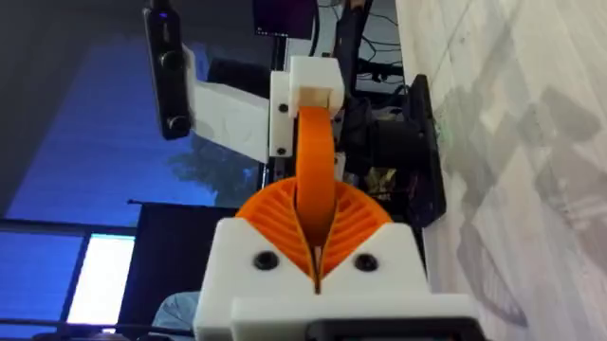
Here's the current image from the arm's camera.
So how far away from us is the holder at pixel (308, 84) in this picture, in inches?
~8.4 inches

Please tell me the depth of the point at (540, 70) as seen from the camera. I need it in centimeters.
~26.0 centimeters

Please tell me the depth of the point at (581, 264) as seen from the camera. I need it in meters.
~0.209 meters

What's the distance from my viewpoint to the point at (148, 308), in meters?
~1.648 meters

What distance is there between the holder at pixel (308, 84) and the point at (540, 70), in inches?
~7.1 inches

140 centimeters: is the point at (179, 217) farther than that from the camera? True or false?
true

